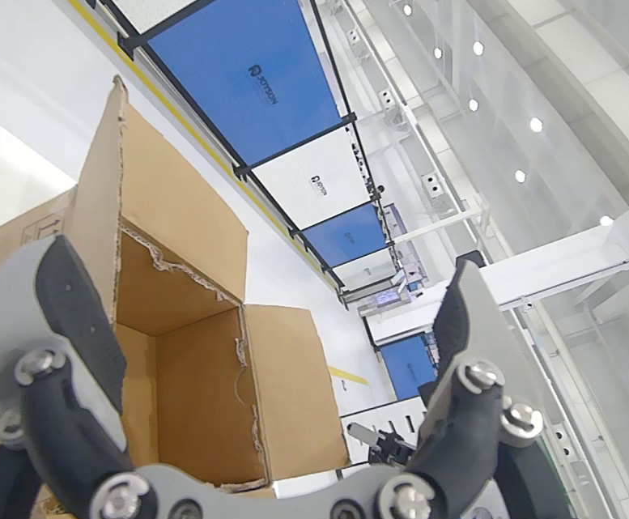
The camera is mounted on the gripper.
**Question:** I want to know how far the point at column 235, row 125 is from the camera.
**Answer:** about 3.00 m

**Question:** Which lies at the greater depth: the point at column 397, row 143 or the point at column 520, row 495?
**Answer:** the point at column 397, row 143

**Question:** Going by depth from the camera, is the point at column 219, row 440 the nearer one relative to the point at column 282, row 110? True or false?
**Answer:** true

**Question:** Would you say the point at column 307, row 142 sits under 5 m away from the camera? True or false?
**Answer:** true

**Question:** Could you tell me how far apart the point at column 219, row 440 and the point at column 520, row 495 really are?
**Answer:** about 0.48 m

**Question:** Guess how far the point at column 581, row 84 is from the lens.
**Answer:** about 4.62 m

